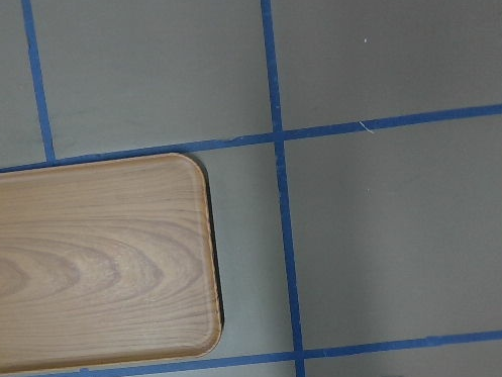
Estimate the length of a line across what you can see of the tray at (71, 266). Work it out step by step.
True span ≈ 22.5 cm
Edges: (60, 167), (83, 366)
Span in the image = √((83 - 60)² + (366 - 167)²) = 200 px
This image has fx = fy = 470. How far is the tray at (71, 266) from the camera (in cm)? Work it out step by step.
Depth = focal length × true span / span in the image = 470 × 22.5 / 200 = 52.9 cm
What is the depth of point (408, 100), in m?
0.480
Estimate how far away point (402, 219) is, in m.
0.497
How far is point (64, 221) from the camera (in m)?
0.511
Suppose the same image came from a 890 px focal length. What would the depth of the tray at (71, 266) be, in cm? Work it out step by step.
Depth = focal length × true span / span in the image = 890 × 22.5 / 200 = 100.1 cm
